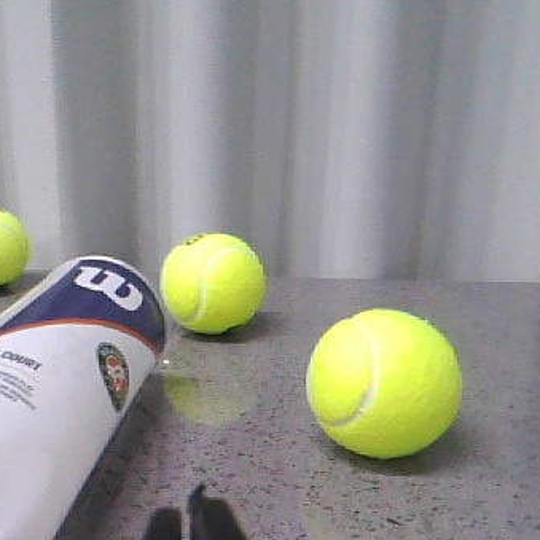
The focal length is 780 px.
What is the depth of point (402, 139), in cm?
61.8
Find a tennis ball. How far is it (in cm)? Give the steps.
Location: (384, 373)
Edges: (306, 383), (461, 383)
Apparent size = 461 − 306 = 155 px
Actual size ≈ 6.5 cm
Depth = focal length × actual size / apparent size = 780 × 6.5 / 155 = 32.7 cm
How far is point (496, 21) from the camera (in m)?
0.58
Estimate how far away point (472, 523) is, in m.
0.30
